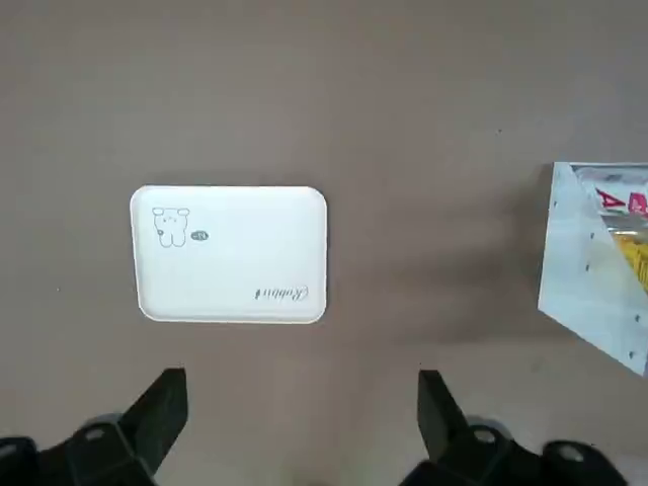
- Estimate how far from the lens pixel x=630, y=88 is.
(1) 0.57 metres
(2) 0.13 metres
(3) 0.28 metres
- (1) 0.57 metres
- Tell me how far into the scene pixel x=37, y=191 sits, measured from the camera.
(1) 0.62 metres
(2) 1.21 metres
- (1) 0.62 metres
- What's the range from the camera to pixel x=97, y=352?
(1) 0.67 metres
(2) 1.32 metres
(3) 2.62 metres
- (1) 0.67 metres
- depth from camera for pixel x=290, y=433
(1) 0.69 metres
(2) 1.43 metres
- (1) 0.69 metres
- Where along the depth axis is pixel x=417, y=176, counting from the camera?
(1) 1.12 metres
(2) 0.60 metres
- (2) 0.60 metres
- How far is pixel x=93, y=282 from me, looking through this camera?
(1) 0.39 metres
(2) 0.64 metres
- (2) 0.64 metres
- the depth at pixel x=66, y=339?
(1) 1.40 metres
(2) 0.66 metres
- (2) 0.66 metres
